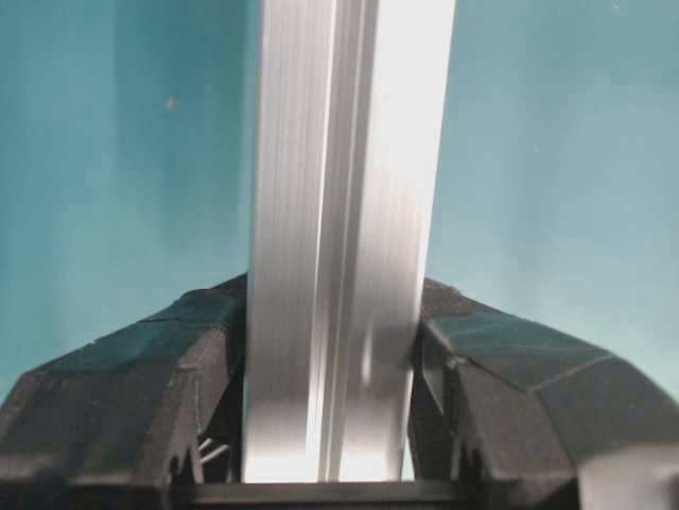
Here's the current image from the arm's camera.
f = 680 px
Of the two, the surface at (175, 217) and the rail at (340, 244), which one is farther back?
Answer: the surface at (175, 217)
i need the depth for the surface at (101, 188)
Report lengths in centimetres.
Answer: 31.0 cm
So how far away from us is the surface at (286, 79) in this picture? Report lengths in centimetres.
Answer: 11.1 cm
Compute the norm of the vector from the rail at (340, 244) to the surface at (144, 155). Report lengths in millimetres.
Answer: 210 mm
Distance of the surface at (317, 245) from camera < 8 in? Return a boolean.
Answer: true
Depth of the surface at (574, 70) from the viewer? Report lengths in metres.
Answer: 0.298 m
